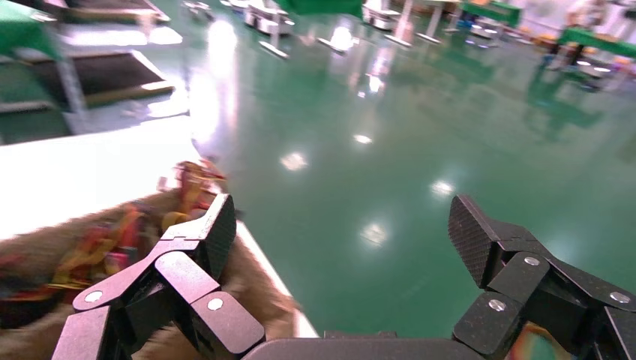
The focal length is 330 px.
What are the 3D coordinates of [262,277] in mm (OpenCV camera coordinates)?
(-69, 113, 391)

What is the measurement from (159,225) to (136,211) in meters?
0.050

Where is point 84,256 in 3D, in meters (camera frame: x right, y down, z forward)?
(-0.279, 0.086, 0.383)

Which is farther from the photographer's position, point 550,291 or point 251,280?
point 251,280

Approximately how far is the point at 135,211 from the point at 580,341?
1.469 feet

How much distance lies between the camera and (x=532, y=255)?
0.099m

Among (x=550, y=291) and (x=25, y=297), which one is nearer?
(x=550, y=291)

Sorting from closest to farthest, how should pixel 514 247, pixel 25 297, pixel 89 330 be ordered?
pixel 89 330
pixel 514 247
pixel 25 297

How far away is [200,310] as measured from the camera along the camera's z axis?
0.260 feet

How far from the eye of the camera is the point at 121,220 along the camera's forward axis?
0.417 meters

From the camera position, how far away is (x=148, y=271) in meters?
0.097

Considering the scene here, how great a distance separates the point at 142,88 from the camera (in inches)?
66.76

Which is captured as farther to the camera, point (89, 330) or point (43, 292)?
point (43, 292)

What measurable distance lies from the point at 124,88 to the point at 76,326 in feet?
6.284

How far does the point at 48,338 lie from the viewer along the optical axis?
332mm

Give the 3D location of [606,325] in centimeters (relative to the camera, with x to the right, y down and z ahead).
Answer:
(7.2, 3.5, 8.1)

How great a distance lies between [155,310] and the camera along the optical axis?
0.094m

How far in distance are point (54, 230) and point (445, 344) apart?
46.8cm

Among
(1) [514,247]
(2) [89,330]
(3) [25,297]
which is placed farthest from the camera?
(3) [25,297]

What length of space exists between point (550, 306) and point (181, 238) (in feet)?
0.379

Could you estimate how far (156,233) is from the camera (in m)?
0.445

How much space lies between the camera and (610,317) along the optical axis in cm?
8.0

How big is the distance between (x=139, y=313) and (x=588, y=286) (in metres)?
0.125
